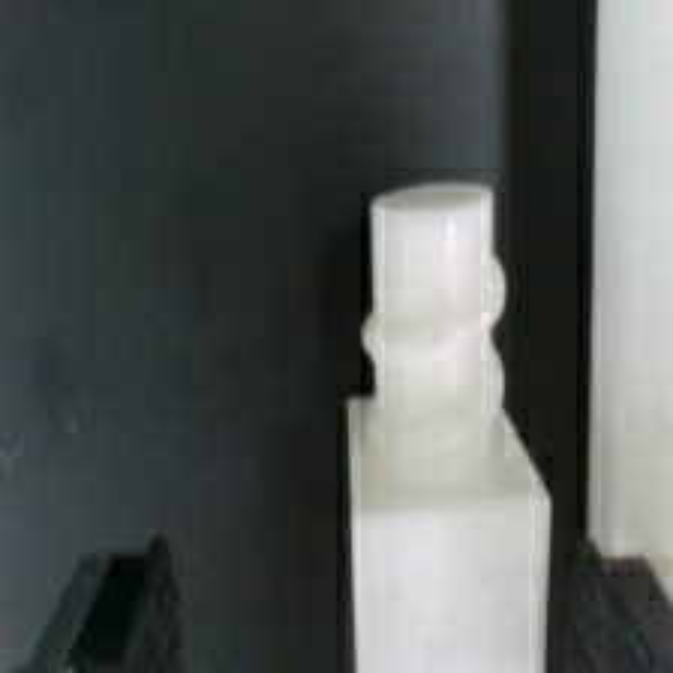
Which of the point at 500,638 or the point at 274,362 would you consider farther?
the point at 274,362

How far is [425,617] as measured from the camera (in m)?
0.076

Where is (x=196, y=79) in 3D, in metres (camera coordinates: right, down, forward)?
(-0.028, -0.027, 0.092)

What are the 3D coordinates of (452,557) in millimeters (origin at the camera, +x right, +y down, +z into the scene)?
(17, 20, 74)

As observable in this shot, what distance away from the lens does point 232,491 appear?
0.105 metres

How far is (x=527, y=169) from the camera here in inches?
3.74

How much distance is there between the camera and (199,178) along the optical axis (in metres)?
0.095

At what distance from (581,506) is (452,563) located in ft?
0.153

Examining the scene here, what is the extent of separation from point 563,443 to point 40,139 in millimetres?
113

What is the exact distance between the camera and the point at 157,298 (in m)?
0.098

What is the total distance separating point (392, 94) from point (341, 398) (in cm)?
3.7

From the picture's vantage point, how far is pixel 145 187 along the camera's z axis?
0.095m

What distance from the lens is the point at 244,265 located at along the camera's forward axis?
97 mm

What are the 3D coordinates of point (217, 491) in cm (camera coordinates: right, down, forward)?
(-2.7, 2.0, 10.4)

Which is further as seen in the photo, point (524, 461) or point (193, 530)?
point (193, 530)

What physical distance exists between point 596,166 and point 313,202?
0.055m

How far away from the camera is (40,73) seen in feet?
0.300

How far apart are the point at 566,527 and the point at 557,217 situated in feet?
0.129

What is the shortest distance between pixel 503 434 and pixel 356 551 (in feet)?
0.098

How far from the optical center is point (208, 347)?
0.100m
